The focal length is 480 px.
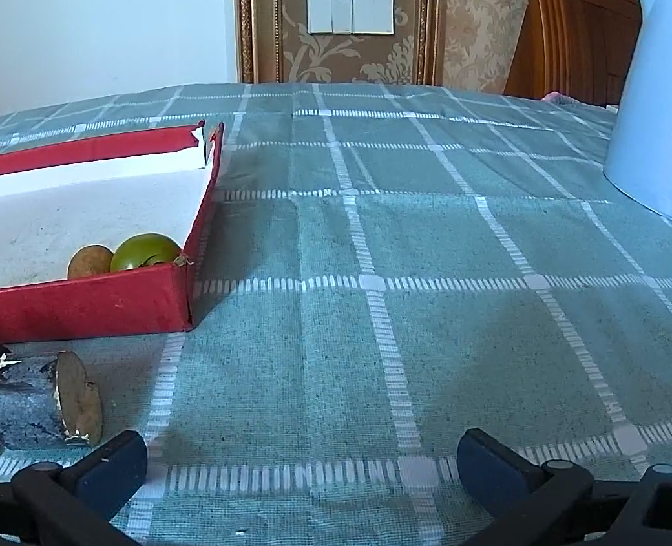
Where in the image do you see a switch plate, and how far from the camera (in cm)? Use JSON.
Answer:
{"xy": [351, 11], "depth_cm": 82.6}

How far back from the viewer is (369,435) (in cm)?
15.9

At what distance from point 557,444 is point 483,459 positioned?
0.211ft

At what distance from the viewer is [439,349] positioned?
199 millimetres

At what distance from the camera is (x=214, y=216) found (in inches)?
11.46

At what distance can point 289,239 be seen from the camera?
10.61 inches

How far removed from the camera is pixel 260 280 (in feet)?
0.767

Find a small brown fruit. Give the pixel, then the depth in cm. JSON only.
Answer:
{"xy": [90, 262], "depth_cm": 20.3}

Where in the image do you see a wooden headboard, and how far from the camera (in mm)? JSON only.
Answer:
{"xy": [566, 20], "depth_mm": 920}

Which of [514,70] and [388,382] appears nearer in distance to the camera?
[388,382]

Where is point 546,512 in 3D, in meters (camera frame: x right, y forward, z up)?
(0.036, 0.069, -0.039)

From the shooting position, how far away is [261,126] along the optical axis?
44.4 cm

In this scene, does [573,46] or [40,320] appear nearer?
[40,320]

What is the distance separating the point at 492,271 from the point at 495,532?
0.202 metres

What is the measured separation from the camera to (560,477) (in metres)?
0.081

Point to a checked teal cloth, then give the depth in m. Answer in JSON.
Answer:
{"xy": [437, 251], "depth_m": 0.266}

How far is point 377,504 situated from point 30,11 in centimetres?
95.9

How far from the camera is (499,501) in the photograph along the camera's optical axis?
10.3cm

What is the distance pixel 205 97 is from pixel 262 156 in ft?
0.790

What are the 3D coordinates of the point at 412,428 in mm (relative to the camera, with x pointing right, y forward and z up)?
(28, 163, -54)

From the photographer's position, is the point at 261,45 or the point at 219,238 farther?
the point at 261,45
